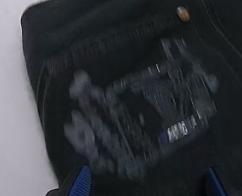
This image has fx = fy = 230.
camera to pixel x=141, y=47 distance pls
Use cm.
15.6 cm
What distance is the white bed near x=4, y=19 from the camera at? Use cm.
22.5 cm
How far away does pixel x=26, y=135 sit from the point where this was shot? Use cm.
16.1 cm
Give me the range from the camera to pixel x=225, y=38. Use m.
0.164 m
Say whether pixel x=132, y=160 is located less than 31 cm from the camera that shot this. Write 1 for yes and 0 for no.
1
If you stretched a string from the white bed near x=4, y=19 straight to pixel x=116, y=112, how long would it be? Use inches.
7.2 in
